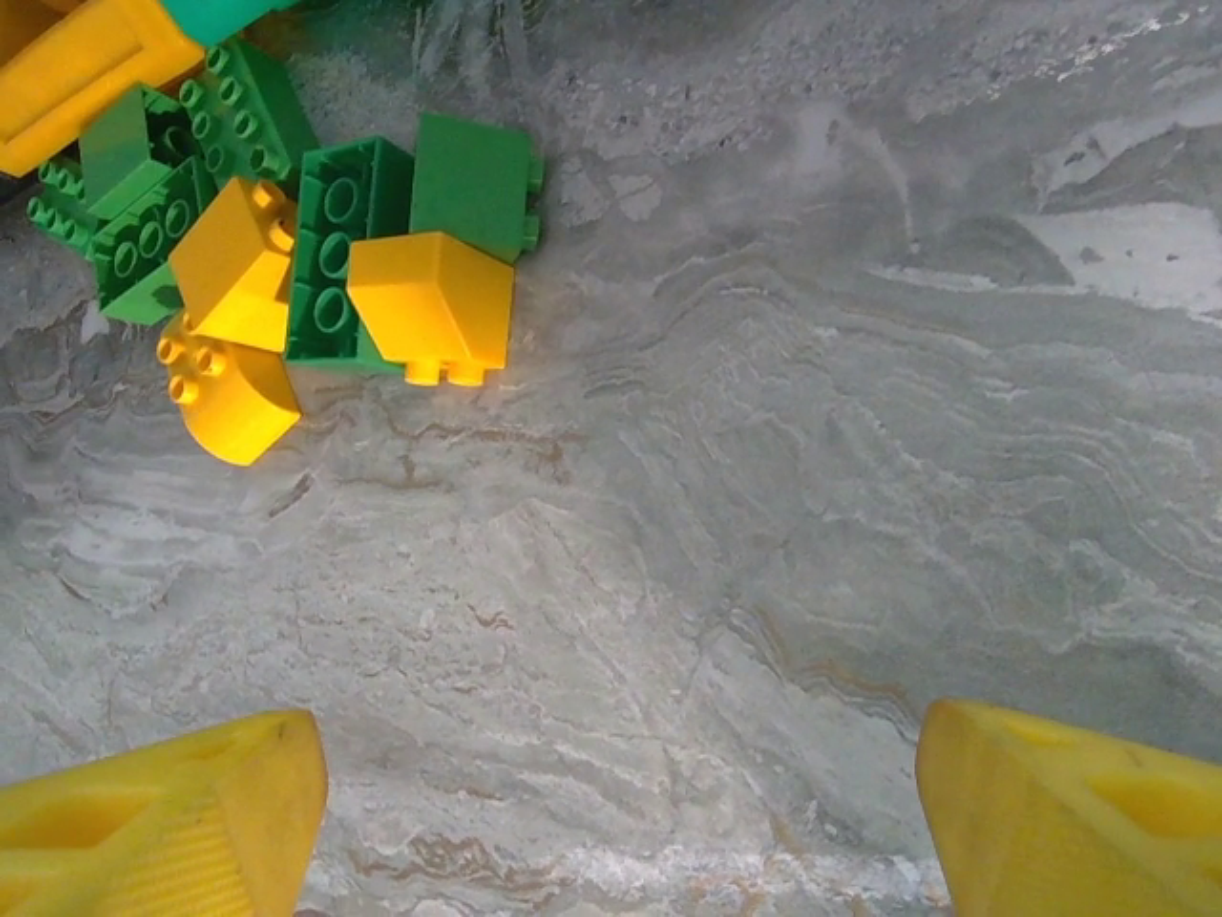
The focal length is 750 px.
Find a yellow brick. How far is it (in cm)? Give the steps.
Pixel: (231, 262)
Endpoints: (225, 339), (237, 179)
Apparent size = sqrt((237 - 225)**2 + (339 - 179)**2) = 160 px
Actual size ~ 4.8 cm
Depth = focal length * actual size / apparent size = 750 * 4.8 / 160 = 22.5 cm
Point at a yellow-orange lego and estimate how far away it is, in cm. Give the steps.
Pixel: (430, 297)
Endpoints: (358, 309), (510, 309)
Apparent size = 510 - 358 = 152 px
Actual size ~ 4.0 cm
Depth = focal length * actual size / apparent size = 750 * 4.0 / 152 = 19.7 cm
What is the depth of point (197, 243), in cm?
22.9
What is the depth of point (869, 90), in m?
0.166
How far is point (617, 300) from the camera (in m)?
0.193
